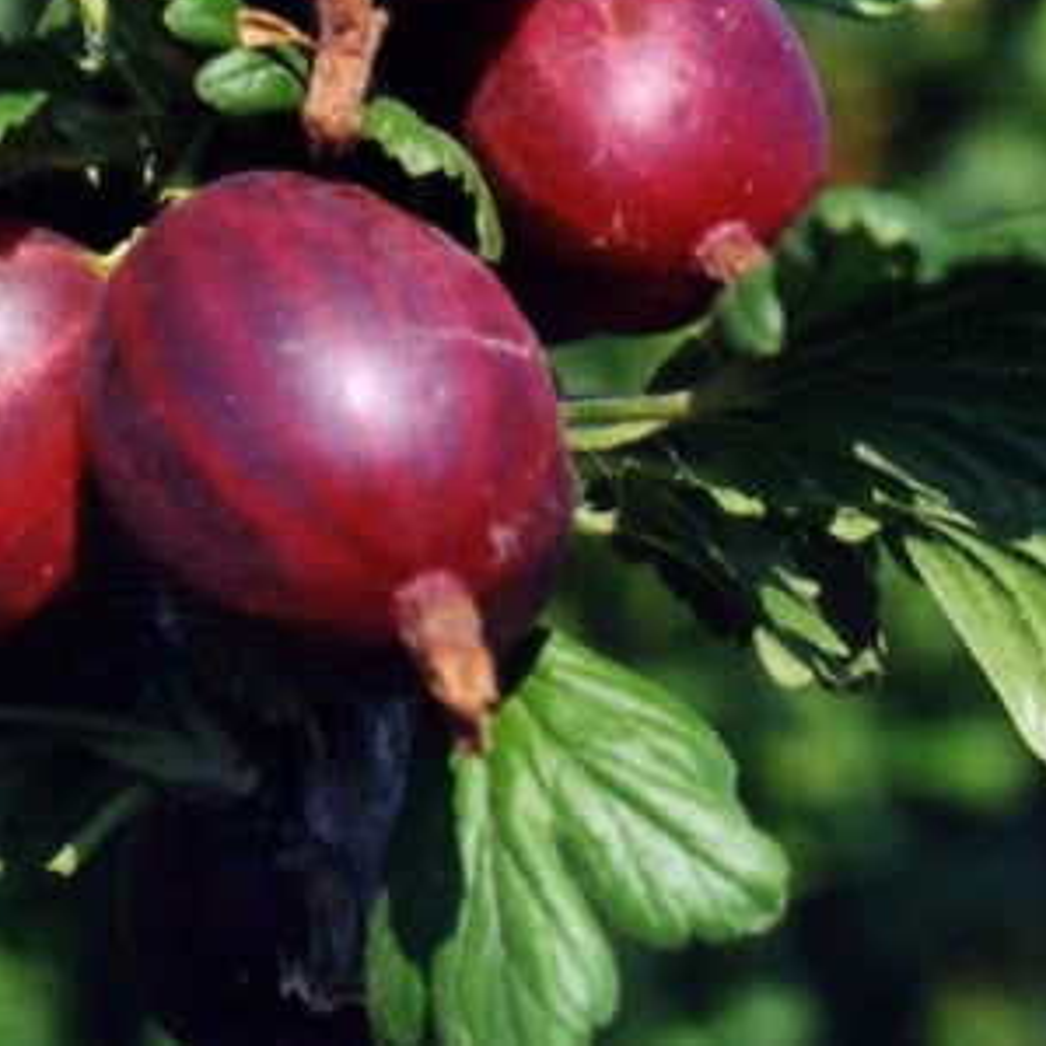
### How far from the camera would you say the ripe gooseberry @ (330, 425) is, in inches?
7.8

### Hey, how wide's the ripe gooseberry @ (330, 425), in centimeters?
2.2

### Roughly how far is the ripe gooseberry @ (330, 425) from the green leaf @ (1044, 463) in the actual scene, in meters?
0.032

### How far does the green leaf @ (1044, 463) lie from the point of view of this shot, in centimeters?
20.7

